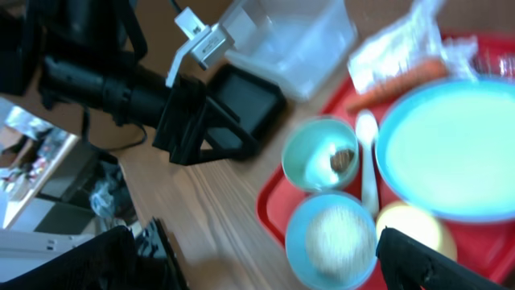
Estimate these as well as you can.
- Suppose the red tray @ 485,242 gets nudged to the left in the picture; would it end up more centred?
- yes
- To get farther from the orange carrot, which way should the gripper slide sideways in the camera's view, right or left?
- left
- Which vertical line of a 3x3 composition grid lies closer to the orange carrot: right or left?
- right
